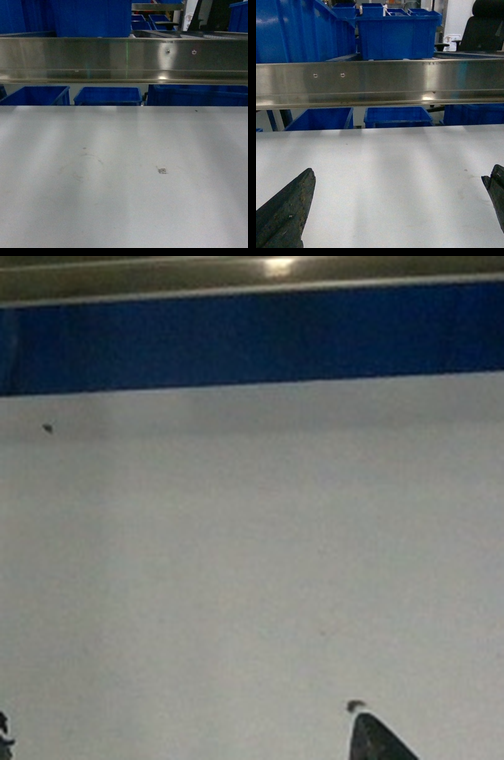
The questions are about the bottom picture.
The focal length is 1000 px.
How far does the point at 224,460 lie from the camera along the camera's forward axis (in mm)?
457

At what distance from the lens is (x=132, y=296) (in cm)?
40.5

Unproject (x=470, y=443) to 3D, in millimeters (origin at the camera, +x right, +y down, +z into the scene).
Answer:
(96, -29, 469)

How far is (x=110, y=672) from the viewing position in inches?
14.72

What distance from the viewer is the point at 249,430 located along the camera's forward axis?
0.472 m

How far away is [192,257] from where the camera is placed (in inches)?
15.71

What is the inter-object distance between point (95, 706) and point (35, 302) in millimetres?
167

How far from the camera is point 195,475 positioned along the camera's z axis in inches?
17.70

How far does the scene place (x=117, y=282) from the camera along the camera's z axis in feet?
1.315

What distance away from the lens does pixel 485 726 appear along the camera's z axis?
1.195ft

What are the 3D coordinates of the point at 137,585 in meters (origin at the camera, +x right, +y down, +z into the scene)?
(-0.047, 0.032, 0.405)

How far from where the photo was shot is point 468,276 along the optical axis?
0.417 metres

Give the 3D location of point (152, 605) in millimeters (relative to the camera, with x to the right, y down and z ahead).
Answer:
(-40, 39, 398)

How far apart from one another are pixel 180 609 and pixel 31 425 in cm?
13.4
